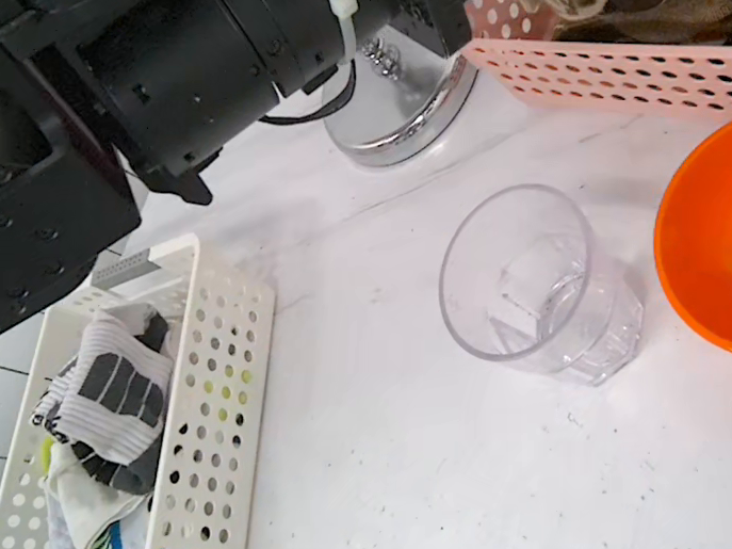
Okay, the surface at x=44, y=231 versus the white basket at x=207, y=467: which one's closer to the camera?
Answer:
The surface at x=44, y=231 sits closer.
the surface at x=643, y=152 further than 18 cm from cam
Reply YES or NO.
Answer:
YES
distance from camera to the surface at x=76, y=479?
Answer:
It's roughly 53.3 cm from the lens.
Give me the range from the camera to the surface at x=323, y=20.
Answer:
The surface at x=323, y=20 sits about 26.4 cm away.
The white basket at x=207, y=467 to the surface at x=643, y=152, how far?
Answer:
The distance is about 34.2 cm.
